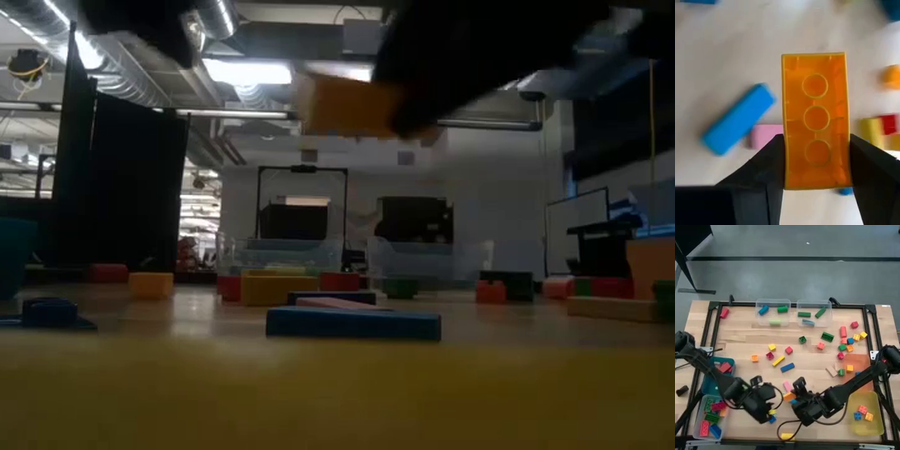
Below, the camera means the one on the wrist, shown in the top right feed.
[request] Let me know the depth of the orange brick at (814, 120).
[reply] 97 mm.
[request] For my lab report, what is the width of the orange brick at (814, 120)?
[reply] 32 mm.
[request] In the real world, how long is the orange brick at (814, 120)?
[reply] 65 mm.
